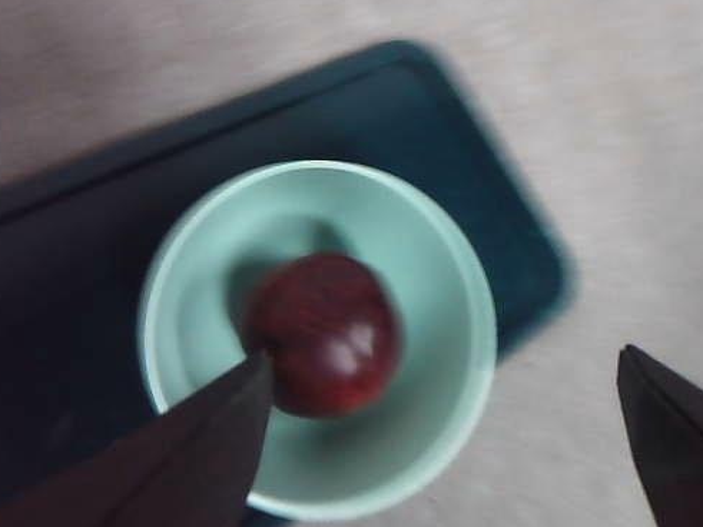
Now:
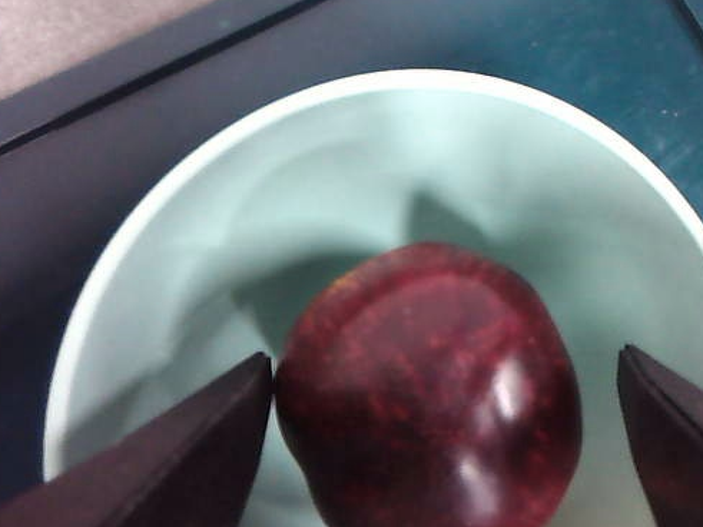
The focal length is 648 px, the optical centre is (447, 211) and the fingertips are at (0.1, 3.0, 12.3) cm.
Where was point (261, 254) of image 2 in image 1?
[229, 259]
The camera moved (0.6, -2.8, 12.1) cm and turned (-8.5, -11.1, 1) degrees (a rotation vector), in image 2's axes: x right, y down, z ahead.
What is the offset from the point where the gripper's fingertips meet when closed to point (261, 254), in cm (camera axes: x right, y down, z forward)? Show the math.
In image 1: (229, 259)
Lens distortion: small
Corrected for the turn = (229, 259) rotated by (8.5, 11.1, -1) degrees = (362, 165)
Parallax in x = 362 − 261 = 101 px
Pixels from centre = 362 − 447 = -85 px
Depth = (focal length × move right − pixels from centre × move ahead) ÷ parallax = (648 × 0.6 − (-85) × 12.1) ÷ 101 = (388.8 − (-1028.5)) ÷ 101 = 1417.3 ÷ 101 = 14.0 cm
Right of the camera = (x − centre x) × depth ÷ focal length = (261 − 447) × 14.0 ÷ 648 = -4.0 cm
Down from the camera = (y − centre y) × depth ÷ focal length = (254 − 211) × 14.0 ÷ 648 = 0.9 cm
Offset = (right, down, depth) − fingertips = (-4.0, 0.9, 14.0) − (0.1, 3.0, 12.3) = (-4.1, -2.1, 1.7) cm
Is that point where the fingertips would close? no
